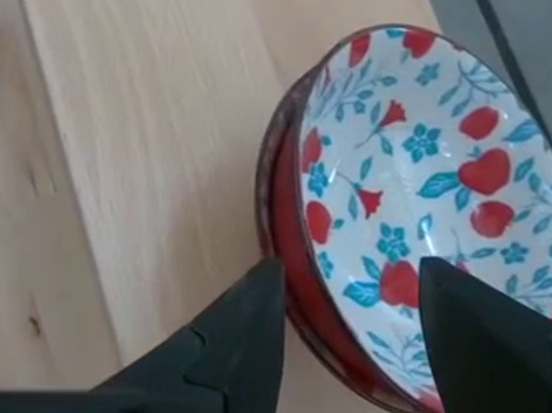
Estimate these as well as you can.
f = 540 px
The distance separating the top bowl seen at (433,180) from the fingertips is 12 cm.
